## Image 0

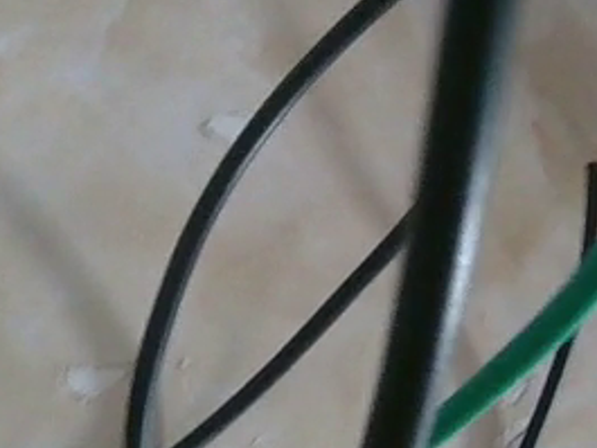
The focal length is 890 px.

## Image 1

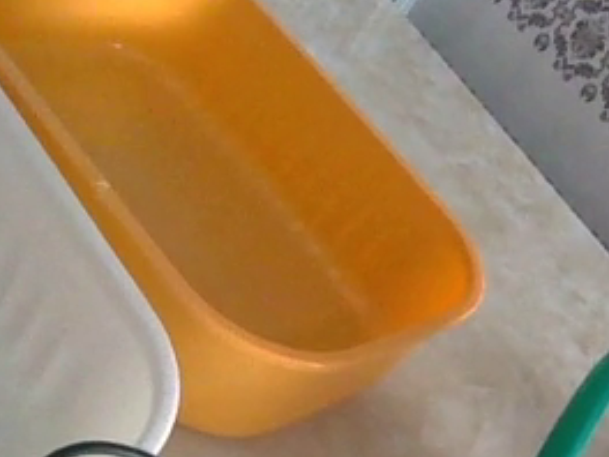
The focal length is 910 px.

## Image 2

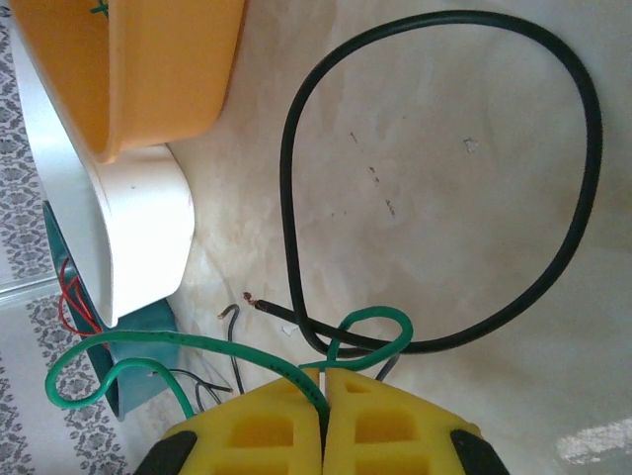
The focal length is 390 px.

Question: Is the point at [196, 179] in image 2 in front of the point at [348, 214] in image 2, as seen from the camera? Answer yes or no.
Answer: No.

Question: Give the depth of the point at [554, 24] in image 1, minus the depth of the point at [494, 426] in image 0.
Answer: 56.4 cm.

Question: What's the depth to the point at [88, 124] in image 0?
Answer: 14.6 cm.

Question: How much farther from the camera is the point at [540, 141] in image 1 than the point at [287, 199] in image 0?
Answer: 58.3 cm.

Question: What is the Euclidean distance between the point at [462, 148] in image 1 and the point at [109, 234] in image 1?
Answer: 36.9 cm.

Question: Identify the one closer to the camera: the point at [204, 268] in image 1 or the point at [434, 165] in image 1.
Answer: The point at [204, 268] in image 1.

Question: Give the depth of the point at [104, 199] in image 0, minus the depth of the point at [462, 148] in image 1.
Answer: -48.3 cm.

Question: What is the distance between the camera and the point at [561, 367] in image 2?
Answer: 11.7 cm.

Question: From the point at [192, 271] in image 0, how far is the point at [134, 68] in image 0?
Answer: 3.7 cm.

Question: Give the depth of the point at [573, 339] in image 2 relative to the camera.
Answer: 11.3 cm.

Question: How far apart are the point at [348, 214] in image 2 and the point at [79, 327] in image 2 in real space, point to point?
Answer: 45.5 cm.

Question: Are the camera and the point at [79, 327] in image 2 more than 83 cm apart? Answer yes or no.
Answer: No.

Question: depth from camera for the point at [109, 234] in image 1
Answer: 30.4 cm.

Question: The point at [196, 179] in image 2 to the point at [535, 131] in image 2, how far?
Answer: 22.3 cm.

